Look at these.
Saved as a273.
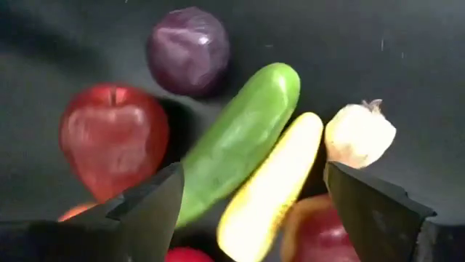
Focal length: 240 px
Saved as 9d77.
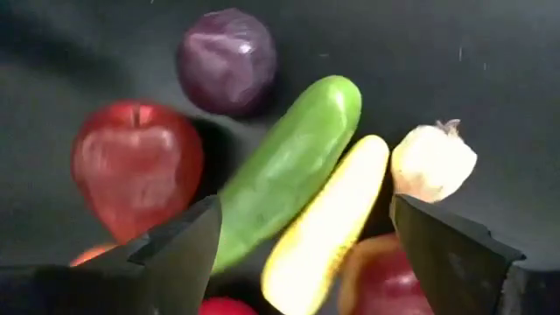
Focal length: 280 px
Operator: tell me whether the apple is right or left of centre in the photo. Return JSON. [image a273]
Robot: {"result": "left"}
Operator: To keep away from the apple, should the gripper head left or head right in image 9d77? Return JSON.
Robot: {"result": "right"}
